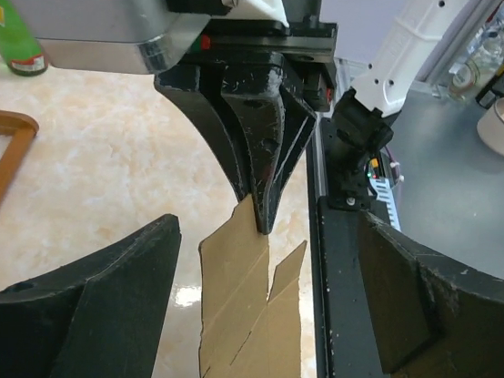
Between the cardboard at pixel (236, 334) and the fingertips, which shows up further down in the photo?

the cardboard at pixel (236, 334)

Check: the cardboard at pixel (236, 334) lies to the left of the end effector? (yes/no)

yes

